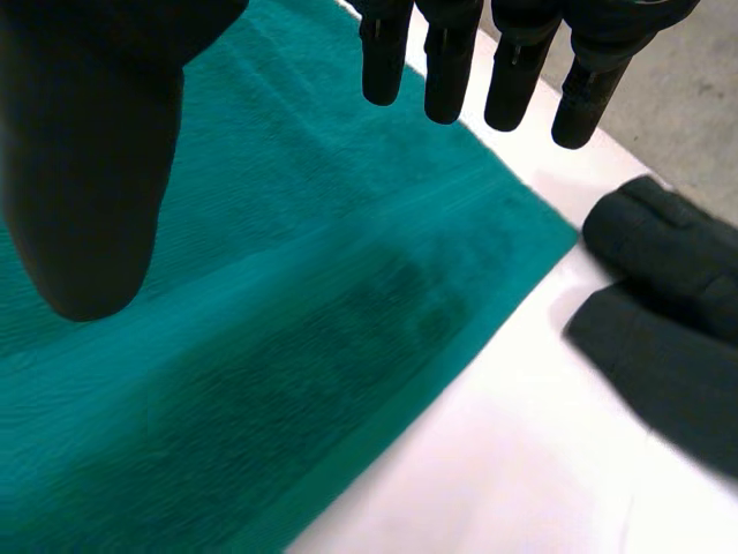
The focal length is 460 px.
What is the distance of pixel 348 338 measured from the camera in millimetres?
220

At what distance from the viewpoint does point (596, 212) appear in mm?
342

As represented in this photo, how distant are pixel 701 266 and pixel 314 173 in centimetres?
25.9

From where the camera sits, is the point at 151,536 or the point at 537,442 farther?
the point at 537,442

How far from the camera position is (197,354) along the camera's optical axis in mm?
187

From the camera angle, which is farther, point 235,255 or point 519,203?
point 519,203

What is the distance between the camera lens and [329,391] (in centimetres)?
20.1

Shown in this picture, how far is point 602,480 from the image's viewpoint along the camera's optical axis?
0.229 meters

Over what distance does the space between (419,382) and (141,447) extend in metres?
0.123

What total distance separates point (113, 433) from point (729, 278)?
350 mm

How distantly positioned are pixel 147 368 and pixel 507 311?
20.0 centimetres

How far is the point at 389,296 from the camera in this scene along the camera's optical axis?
0.809ft

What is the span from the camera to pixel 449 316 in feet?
0.837

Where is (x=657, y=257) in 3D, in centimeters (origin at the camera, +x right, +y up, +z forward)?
(20.3, 1.1, 31.2)

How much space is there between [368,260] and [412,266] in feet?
0.093

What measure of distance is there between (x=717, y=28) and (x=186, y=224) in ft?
2.105

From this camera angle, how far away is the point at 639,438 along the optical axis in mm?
256

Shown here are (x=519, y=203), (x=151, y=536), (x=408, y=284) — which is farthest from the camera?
(x=519, y=203)

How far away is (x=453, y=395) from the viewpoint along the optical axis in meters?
0.226

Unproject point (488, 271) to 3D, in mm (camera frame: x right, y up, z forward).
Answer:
(79, 1, 291)

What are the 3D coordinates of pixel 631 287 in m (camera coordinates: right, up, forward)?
(0.199, -0.011, 0.337)

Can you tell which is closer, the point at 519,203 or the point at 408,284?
the point at 408,284

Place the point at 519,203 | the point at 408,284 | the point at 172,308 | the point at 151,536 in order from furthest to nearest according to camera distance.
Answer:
the point at 519,203, the point at 408,284, the point at 172,308, the point at 151,536
